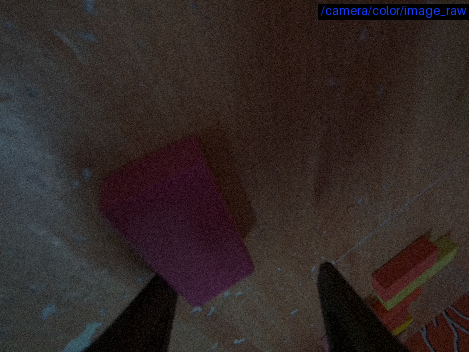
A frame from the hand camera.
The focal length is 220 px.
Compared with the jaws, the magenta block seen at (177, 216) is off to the left.
